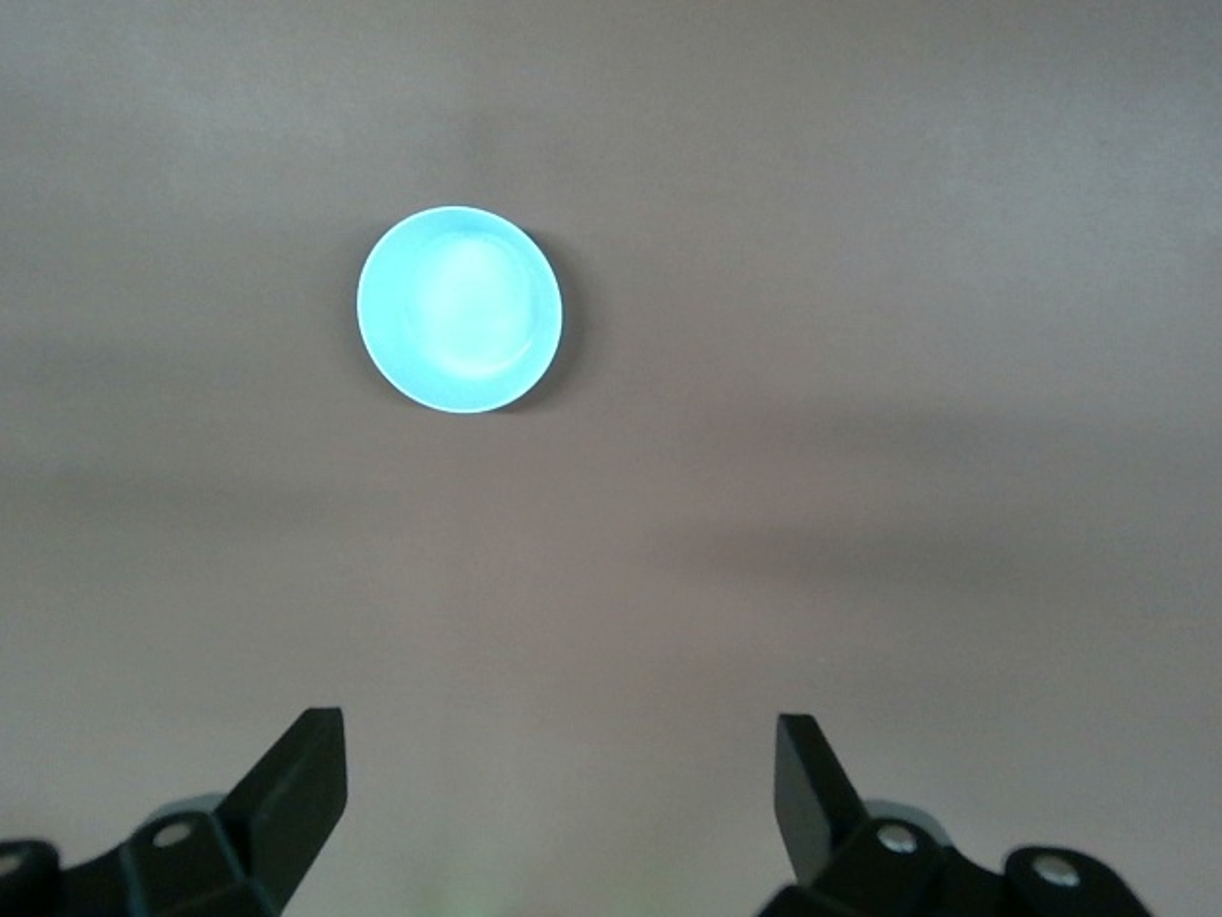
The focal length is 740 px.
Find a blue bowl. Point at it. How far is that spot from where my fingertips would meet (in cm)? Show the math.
Where the fingertips would meet: pixel (567, 730), depth ≈ 16.4 cm
Blue bowl: pixel (455, 295), depth ≈ 46.5 cm
Ahead = object depth − fingertip depth = 46.5 − 16.4 = 30.1 cm
Right of the fingertips ≈ -9.0 cm
Down from the fingertips ≈ -16.5 cm
Total distance = √(ahead² + right² + down²) = √(30.1² + (-9.0)² + (-16.5)²) = 35.5 cm
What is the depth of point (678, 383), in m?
0.486
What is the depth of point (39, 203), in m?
0.454
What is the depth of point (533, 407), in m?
0.491
